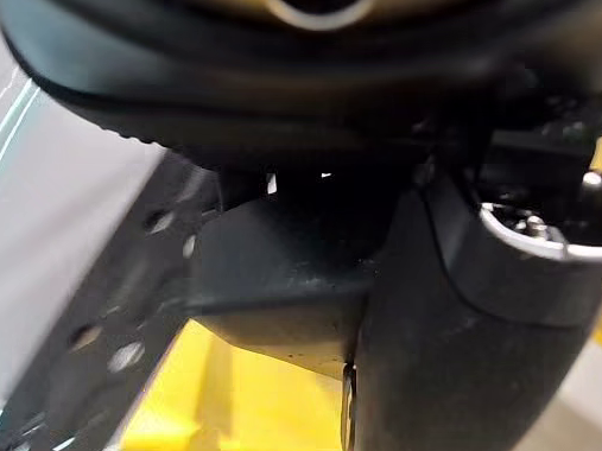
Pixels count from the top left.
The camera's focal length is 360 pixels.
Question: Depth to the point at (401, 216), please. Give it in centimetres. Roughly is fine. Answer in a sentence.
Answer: Its depth is about 6 centimetres.

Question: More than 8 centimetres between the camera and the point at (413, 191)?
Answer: no

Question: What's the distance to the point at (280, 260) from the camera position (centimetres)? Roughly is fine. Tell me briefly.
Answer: 7 centimetres from the camera.

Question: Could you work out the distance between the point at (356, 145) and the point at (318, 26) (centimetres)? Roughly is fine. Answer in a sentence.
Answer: The distance is about 2 centimetres.

